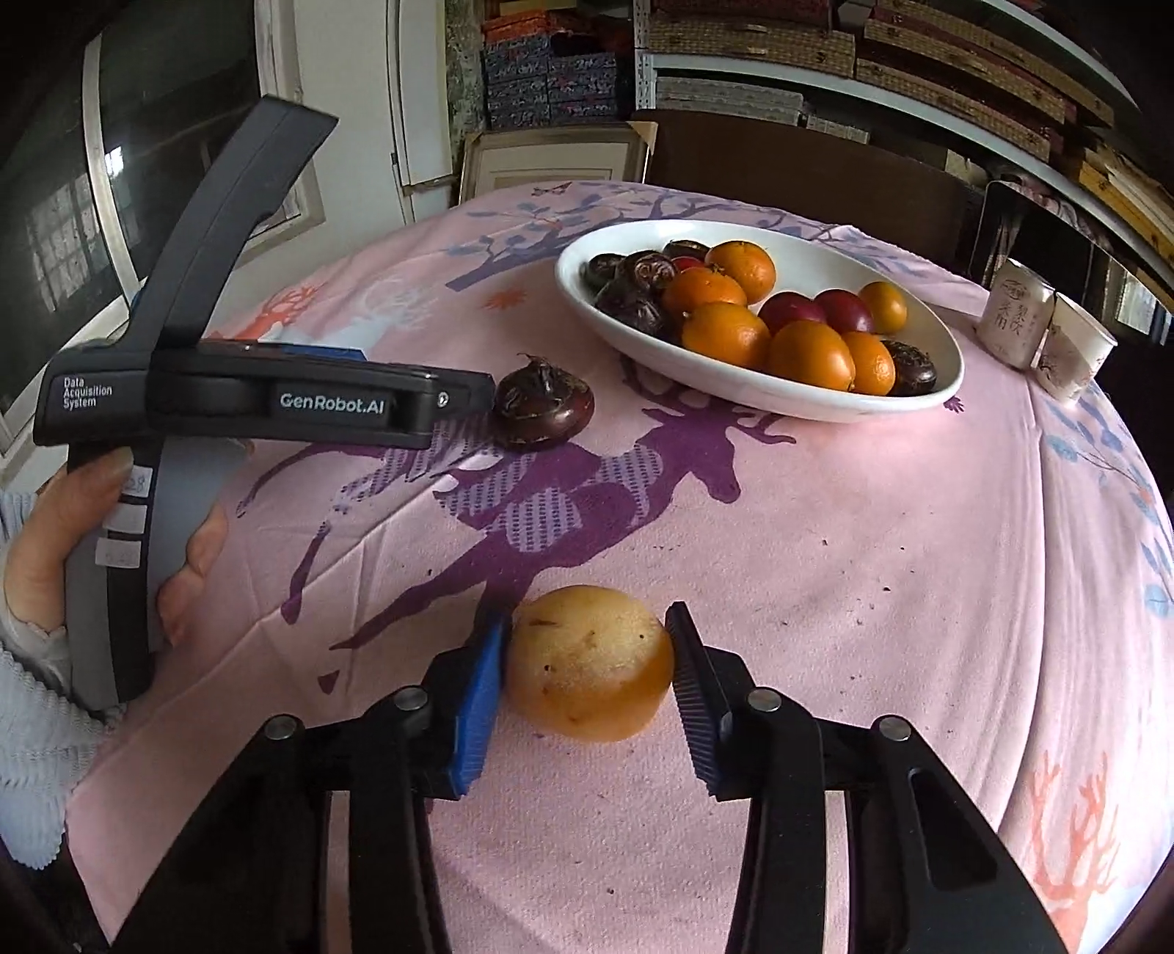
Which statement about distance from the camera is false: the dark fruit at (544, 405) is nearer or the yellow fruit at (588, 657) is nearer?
the dark fruit is nearer
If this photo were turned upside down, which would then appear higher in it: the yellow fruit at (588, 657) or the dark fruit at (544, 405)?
the yellow fruit
